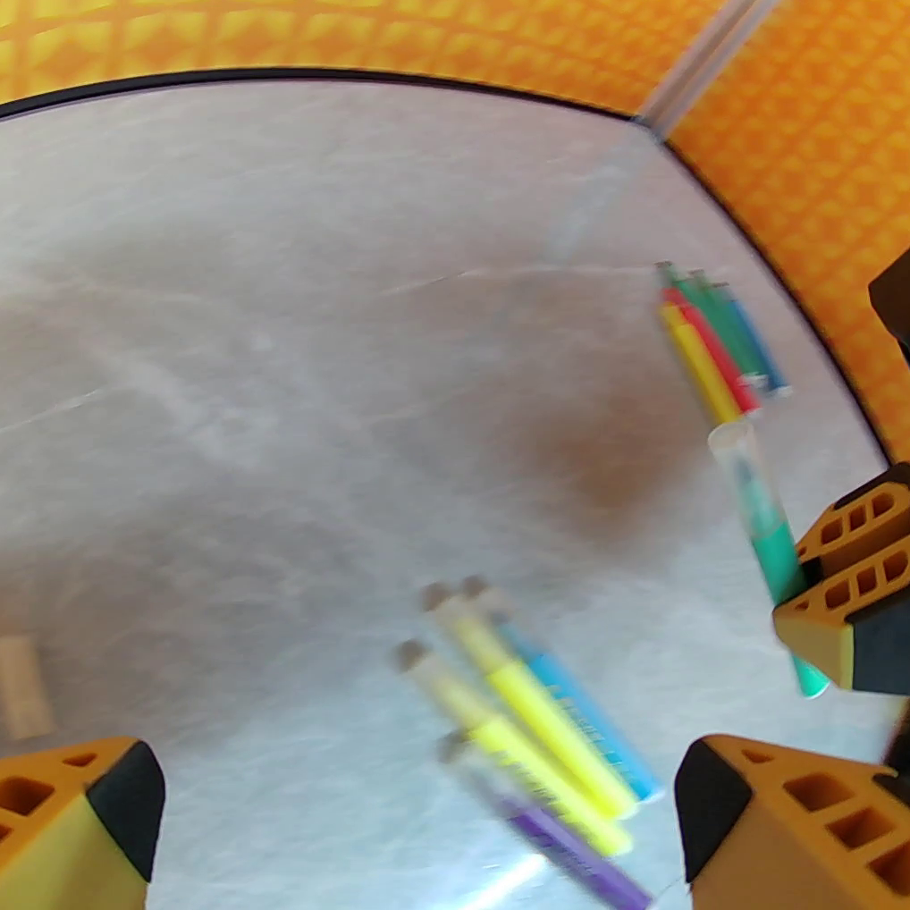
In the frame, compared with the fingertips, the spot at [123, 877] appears lower.
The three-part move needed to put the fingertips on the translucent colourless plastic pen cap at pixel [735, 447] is 0.11 meters right, 0.02 meters up and 0.08 meters forward.
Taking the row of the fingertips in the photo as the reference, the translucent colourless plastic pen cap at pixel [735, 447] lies above it.
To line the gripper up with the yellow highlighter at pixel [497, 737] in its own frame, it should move 0.04 meters right and 0.11 meters down.
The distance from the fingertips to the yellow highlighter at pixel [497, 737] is 0.14 meters.
